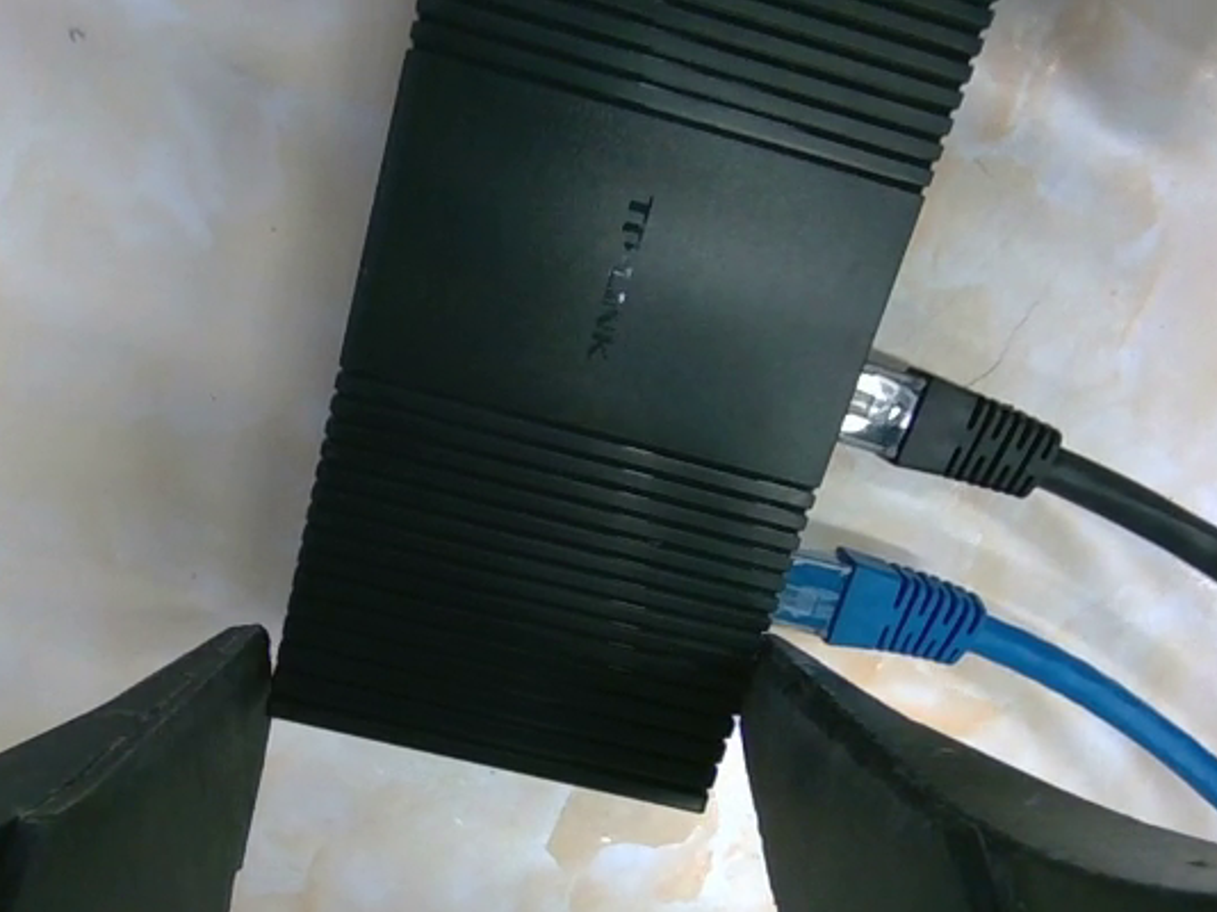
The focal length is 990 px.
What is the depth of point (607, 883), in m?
0.180
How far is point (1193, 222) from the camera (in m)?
0.145
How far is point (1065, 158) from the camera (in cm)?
14.1
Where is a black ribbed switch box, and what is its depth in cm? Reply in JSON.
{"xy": [664, 144], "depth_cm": 11.5}
